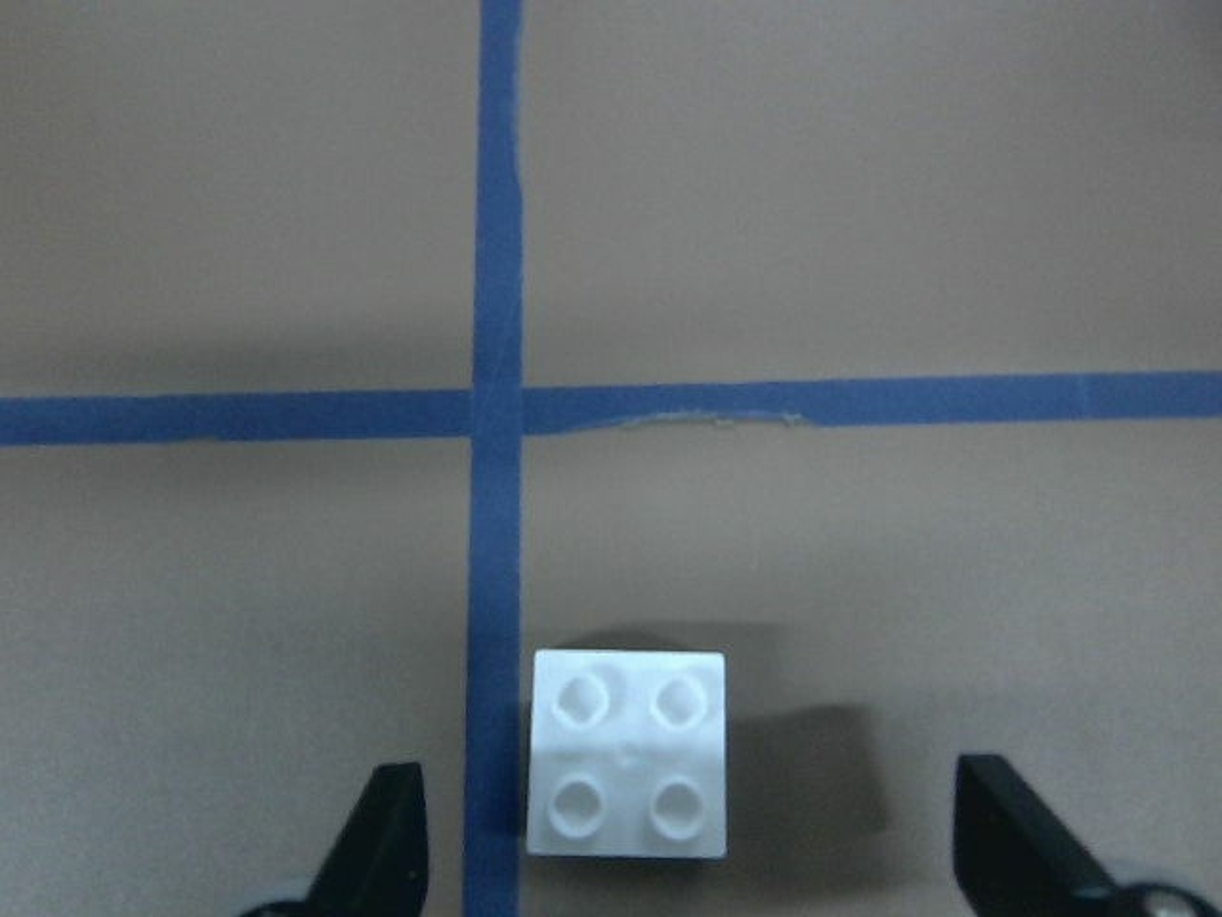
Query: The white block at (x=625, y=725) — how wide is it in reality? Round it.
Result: 3 centimetres.
